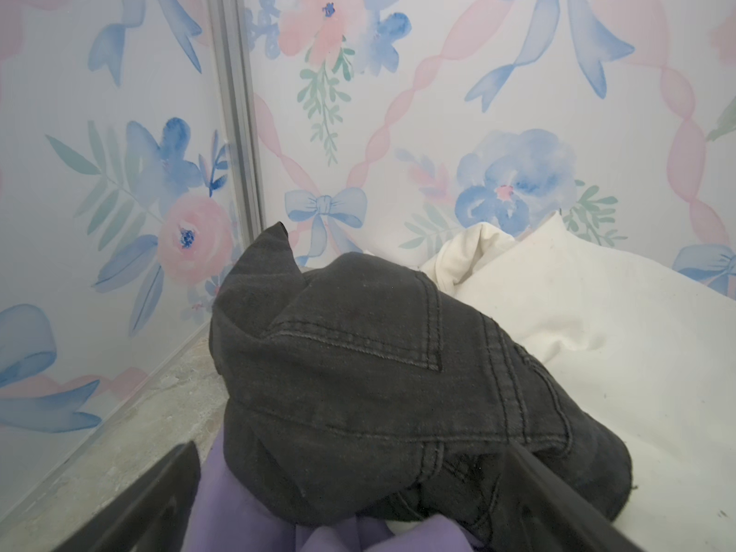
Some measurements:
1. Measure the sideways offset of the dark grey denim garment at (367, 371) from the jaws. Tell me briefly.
For the dark grey denim garment at (367, 371): 0.5 inches to the right.
